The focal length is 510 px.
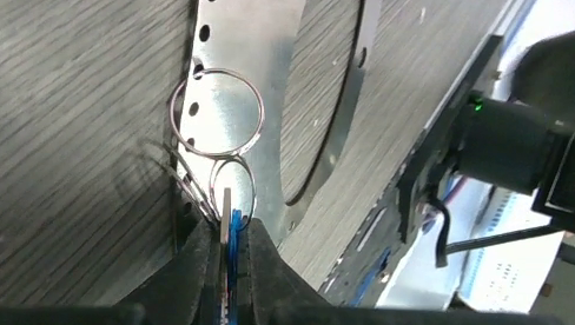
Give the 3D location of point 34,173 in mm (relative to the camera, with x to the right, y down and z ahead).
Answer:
(-49, 2, 93)

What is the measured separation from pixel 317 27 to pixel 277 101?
3.1cm

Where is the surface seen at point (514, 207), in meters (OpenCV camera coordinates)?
(0.237, 0.048, 0.563)

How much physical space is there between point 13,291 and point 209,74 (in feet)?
0.225

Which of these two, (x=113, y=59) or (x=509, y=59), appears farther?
(x=509, y=59)

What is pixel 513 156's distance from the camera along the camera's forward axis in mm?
372

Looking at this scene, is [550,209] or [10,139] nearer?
[10,139]

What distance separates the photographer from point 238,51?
0.139 m

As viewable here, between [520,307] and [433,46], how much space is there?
2.232 ft

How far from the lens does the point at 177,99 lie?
123 millimetres

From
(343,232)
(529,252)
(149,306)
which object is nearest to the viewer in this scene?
(149,306)

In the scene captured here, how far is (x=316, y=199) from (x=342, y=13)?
79 millimetres

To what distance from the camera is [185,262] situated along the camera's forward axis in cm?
10.2

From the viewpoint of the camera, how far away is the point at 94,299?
0.119 metres

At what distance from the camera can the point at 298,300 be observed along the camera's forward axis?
0.085 meters

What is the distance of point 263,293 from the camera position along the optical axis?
0.087 metres

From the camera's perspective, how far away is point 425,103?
0.336 meters

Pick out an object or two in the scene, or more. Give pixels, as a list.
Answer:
- keys [231,280]
- keyring [258,130]
